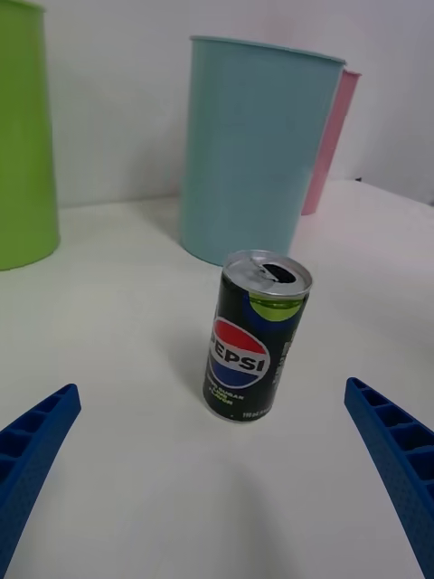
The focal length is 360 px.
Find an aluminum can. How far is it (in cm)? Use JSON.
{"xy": [258, 339], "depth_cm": 19.9}
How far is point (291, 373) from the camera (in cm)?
28.3
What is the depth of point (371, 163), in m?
0.954
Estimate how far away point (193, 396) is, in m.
0.251
